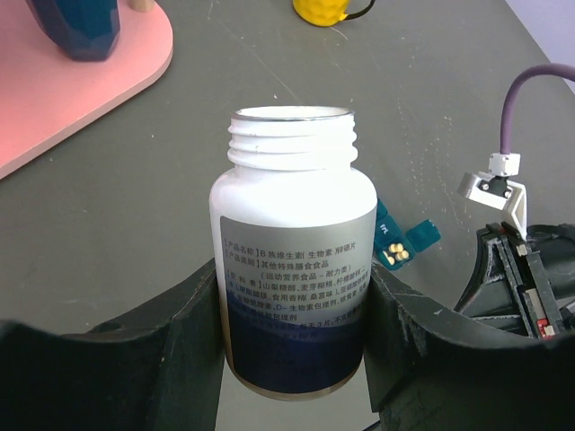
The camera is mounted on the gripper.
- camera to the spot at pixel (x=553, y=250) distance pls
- About 30.9 cm from the camera.
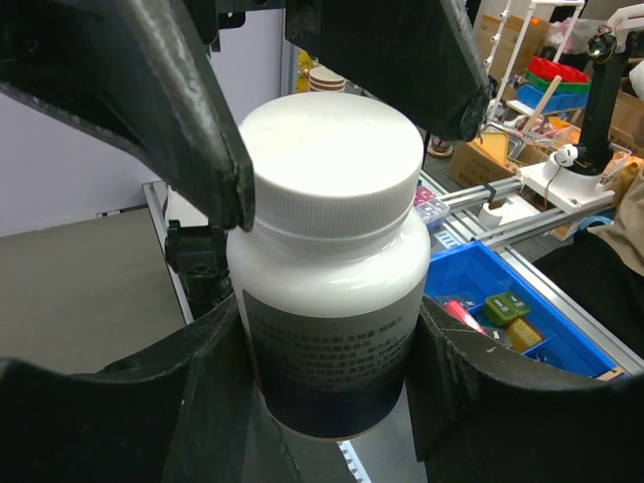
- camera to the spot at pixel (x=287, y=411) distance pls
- About 11.1 cm from the camera.
